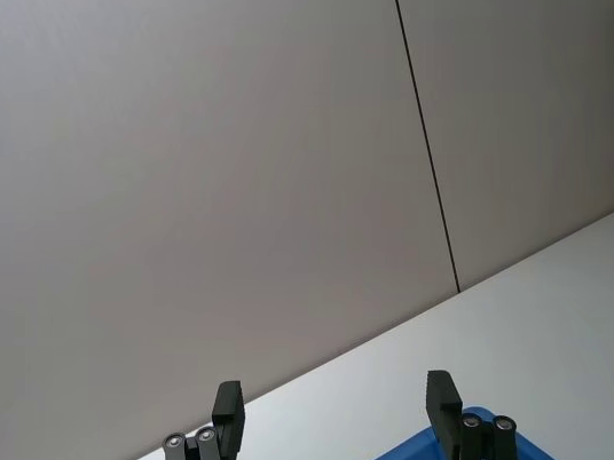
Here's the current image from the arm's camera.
How much is the distance from the surface at (511, 123) to the surface at (218, 435)?
=> Straight line: 65 cm.
Can you tell how far the surface at (183, 382) is from the camera?
=> It's about 53 cm away.
Give me the depth of the surface at (170, 340).
=> The surface at (170, 340) sits about 52 cm away.
Guess how far the surface at (511, 123) is from the lens.
=> The surface at (511, 123) sits about 67 cm away.
For this image, is the surface at (445, 319) less than 30 cm away from the camera? True or false?
=> false
Say the depth of the surface at (218, 435).
=> That's 15 cm.
